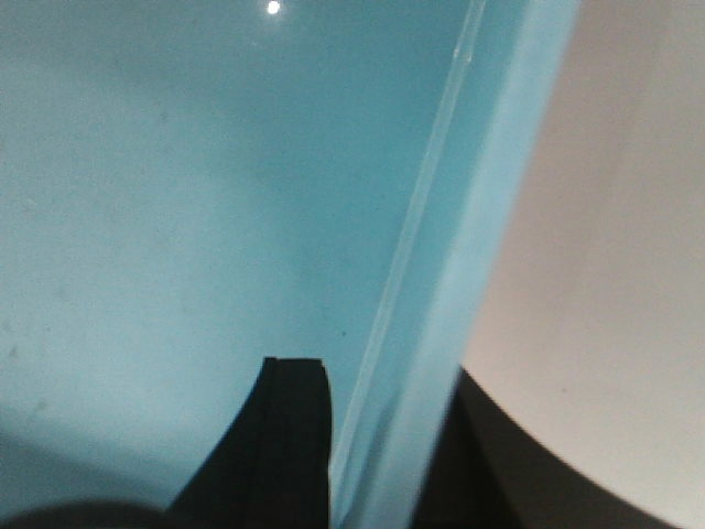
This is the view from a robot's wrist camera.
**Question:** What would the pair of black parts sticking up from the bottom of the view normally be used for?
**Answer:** Gripping and holding objects

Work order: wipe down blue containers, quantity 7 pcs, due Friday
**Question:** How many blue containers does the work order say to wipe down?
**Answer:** 7 pcs

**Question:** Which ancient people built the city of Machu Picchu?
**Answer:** The Inca

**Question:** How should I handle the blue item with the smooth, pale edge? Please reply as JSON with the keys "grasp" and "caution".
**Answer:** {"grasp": "hold it by the edge", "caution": "use gentle force and avoid scraping the surface"}

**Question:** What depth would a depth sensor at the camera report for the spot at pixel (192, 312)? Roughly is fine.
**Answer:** 18cm

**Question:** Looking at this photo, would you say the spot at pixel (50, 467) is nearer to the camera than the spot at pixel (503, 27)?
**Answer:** no

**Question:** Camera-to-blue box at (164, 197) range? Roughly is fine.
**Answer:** 18cm

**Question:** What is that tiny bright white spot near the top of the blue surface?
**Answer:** A reflection of light

